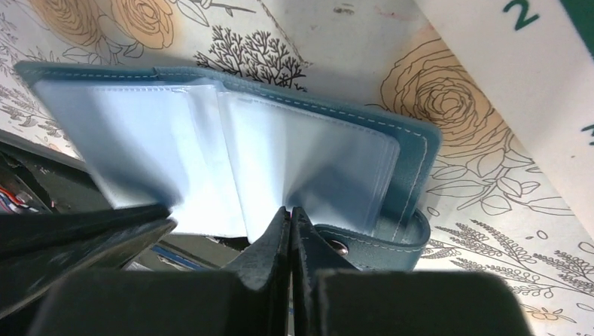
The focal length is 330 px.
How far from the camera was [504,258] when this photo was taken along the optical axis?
12.3 centimetres

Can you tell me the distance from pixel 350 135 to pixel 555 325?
12.6 cm

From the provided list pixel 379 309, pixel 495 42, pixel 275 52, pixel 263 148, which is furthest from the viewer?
pixel 263 148

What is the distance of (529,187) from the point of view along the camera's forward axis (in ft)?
0.323

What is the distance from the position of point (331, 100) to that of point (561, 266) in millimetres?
100

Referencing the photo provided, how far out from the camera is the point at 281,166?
0.129 meters

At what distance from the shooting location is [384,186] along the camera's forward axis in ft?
0.374

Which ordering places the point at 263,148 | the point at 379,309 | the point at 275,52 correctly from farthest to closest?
the point at 263,148
the point at 275,52
the point at 379,309

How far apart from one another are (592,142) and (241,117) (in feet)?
0.338

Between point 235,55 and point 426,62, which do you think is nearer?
point 426,62

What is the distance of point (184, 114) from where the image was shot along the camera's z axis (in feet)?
0.410

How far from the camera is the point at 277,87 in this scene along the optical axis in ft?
0.363

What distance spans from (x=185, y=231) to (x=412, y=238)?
0.121 m

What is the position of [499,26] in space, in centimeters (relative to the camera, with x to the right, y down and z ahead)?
(4.5, -3.1, 7.3)

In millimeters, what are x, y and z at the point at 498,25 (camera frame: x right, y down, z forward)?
(45, -32, 73)

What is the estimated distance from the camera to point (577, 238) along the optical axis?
0.341ft

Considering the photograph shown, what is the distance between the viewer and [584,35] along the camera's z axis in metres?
0.068

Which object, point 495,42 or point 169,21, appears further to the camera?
point 169,21

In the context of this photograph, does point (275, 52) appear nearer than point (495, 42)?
No

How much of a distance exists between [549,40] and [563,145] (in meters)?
0.030

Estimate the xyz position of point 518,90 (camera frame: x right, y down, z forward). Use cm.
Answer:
(5.4, -1.9, 8.0)

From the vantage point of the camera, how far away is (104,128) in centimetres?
13.3

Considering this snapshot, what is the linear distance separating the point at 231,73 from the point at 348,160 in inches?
2.03
